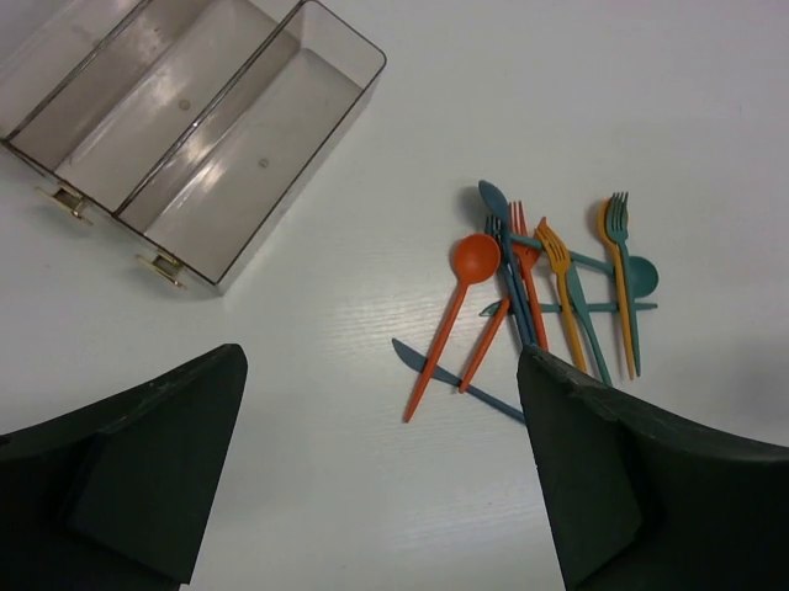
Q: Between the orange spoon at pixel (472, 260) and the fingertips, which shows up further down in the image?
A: the fingertips
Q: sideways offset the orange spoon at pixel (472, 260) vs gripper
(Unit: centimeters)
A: right by 7.2 centimeters
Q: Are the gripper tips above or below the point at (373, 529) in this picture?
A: above
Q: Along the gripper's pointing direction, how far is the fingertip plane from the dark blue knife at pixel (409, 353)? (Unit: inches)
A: 5.6 inches
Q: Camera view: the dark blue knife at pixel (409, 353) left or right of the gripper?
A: right
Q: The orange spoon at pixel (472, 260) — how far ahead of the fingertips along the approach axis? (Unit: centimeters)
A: 21.5 centimeters
